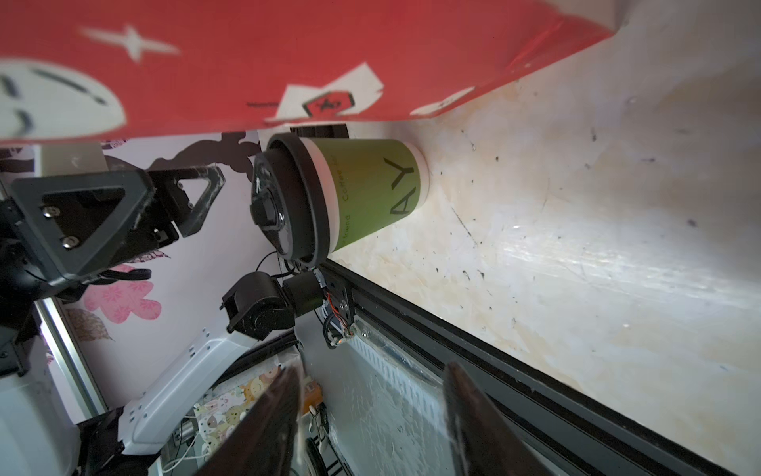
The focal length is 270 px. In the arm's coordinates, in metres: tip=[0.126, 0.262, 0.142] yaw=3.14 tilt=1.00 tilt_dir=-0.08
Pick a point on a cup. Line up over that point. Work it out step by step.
Cup: at (371, 185)
Spot straight below the gripper: (551, 265)
Error right in the image ≈ -0.090 m
Error up in the image ≈ 0.036 m
Image right, in the arm's axes = (cos(yaw), sin(yaw)) = (cos(3.14), sin(3.14)) = (-1.000, 0.002)
Image up, in the arm's axes = (-sin(yaw), cos(yaw)) = (-0.002, -1.000)
Move = error right × image right + error up × image up = -0.090 × (-1.000, 0.002) + 0.036 × (-0.002, -1.000) = (0.090, -0.036) m
Goal = tip + move = (0.126, 0.262) + (0.090, -0.036) = (0.216, 0.226) m
Distance to move = √(0.090² + (-0.036)²) = 0.097 m
Lined up already (within 0.02 m)? 0.097 ≥ 0.02, so no
